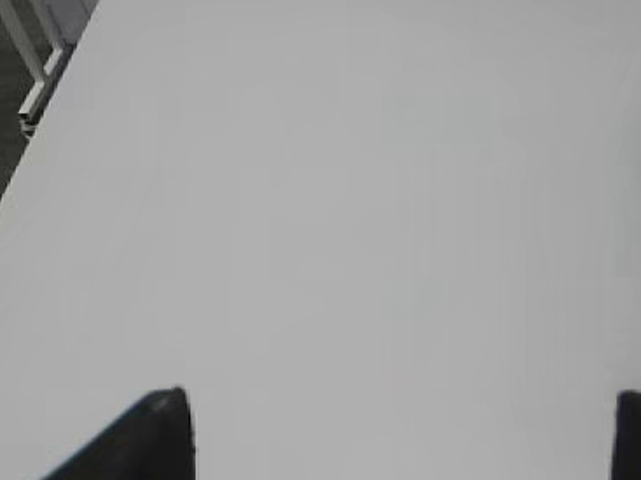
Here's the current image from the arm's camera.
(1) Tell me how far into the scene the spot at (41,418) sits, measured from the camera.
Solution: 17.3 in
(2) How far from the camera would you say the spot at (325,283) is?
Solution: 18.3 in
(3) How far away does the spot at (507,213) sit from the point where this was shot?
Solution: 18.8 in
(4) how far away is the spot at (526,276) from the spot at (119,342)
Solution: 8.5 in
